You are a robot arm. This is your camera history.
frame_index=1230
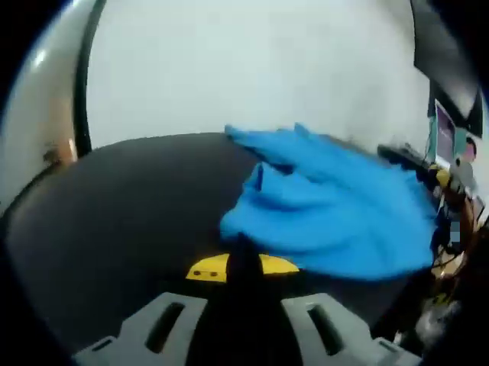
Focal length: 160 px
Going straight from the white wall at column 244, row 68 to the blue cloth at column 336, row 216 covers 637 millimetres.
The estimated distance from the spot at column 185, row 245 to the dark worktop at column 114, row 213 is 109 millimetres.
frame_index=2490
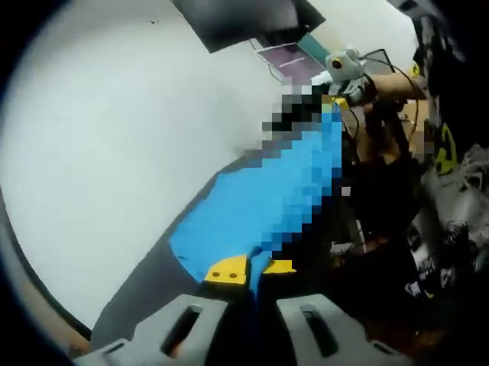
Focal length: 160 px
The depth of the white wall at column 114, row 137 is 561 millimetres.
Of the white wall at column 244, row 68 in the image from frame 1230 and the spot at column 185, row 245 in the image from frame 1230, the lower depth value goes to the spot at column 185, row 245 in the image from frame 1230.
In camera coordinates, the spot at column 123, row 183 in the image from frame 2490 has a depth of 568 millimetres.
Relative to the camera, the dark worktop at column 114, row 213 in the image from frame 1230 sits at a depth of 145 millimetres.
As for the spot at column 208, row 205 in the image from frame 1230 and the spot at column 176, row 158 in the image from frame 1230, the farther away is the spot at column 176, row 158 in the image from frame 1230.
